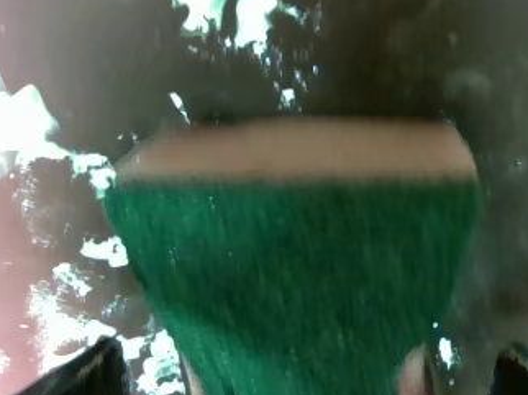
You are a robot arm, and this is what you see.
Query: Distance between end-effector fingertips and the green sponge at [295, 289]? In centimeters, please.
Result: 2.2
